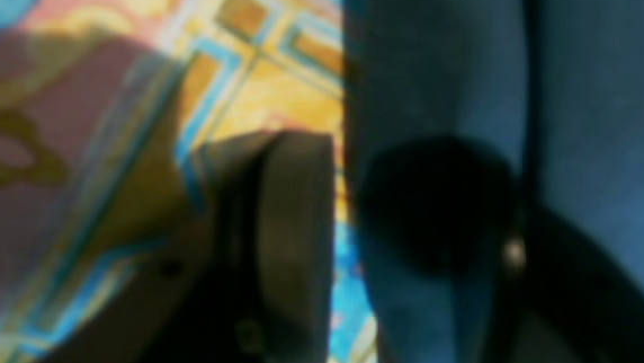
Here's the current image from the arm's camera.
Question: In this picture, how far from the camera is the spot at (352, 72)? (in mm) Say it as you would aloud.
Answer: One hundred eight millimetres.

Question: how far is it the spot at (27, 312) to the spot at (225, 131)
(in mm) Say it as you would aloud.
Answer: Forty-five millimetres.

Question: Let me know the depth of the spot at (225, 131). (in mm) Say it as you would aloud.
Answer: One hundred six millimetres.

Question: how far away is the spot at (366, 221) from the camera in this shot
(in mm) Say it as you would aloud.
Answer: One hundred five millimetres.

